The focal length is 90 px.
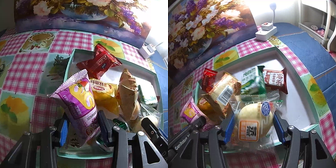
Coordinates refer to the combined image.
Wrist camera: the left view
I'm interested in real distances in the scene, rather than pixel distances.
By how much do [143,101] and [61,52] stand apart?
9.57 inches

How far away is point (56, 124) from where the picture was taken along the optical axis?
0.267 ft

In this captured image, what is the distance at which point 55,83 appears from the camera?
0.186 m

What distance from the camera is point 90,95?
110mm

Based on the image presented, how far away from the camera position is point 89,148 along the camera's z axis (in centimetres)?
12.5

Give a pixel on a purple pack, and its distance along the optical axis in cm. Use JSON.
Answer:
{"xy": [79, 104], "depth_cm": 9.6}

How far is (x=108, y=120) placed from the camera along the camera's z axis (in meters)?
0.089

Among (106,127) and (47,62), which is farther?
(47,62)

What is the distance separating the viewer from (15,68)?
18.5 cm

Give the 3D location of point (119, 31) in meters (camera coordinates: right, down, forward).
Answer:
(0.140, -0.213, 0.268)

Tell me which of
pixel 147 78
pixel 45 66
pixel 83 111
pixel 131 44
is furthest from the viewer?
pixel 131 44

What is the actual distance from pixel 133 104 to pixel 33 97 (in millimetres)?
199

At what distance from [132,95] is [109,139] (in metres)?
0.082

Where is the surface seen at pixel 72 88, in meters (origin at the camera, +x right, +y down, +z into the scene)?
(-0.014, 0.006, 0.102)

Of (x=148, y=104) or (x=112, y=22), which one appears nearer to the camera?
(x=148, y=104)

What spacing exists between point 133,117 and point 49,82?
0.198m

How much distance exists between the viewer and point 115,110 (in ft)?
0.468

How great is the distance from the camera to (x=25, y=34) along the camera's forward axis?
0.249m
